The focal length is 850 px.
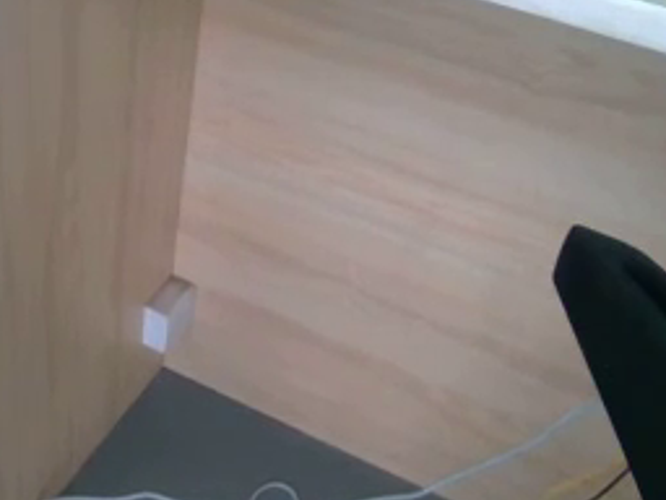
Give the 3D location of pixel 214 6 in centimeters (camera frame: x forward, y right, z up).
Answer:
(95.9, -13.4, 27.1)

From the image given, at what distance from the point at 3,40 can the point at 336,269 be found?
56.9cm

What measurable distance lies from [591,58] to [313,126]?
0.298 meters

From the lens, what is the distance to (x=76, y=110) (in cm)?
80.0

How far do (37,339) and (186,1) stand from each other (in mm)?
405

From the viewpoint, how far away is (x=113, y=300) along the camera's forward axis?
1.056 m

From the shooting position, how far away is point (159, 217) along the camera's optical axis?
3.550 ft

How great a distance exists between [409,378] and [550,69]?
46.7 centimetres

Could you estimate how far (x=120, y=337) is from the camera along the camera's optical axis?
112.3 centimetres

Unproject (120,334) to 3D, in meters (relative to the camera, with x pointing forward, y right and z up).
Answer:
(1.119, -0.285, -0.114)

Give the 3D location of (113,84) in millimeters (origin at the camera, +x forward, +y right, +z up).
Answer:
(845, -222, 167)

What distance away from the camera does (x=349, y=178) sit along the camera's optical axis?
3.403 feet

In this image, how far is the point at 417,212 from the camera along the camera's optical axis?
1.038 meters

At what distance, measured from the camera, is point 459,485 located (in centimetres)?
125.9

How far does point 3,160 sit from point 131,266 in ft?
1.175

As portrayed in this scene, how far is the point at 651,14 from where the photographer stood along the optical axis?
39.9cm

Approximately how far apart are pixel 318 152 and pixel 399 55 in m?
0.154

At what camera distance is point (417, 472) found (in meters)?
1.285
